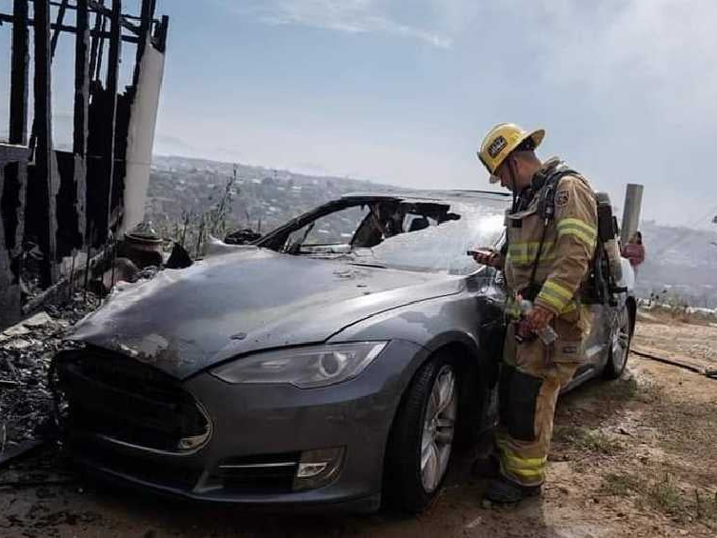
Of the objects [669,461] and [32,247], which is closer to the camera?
[669,461]

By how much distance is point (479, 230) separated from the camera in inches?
153

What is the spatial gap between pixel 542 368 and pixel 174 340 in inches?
66.1

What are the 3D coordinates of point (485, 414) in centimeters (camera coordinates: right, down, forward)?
(65, 74, 343)

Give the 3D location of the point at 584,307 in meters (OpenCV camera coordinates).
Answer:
(1.11, 0.19, 3.27)

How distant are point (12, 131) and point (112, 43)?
240cm

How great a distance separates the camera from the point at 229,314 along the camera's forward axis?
284 centimetres

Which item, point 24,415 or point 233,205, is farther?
point 233,205

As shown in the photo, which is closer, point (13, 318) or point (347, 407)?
point (347, 407)

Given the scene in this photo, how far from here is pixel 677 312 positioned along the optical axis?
46.2ft

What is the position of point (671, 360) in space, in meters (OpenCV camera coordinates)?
(3.13, 0.91, 6.61)

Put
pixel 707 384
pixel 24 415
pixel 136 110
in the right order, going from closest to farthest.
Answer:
pixel 24 415, pixel 707 384, pixel 136 110

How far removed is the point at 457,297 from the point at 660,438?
2010 mm

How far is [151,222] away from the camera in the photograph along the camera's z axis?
10257 millimetres

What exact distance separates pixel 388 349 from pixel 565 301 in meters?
0.89

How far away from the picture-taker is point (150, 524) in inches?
106

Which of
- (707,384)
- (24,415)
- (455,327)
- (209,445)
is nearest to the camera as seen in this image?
(209,445)

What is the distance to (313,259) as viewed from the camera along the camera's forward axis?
3794mm

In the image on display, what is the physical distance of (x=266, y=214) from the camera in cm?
1097

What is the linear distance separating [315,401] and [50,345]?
3.07m

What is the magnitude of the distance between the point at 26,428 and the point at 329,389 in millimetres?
1842

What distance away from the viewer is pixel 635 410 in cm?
482

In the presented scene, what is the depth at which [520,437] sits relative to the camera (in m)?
3.24
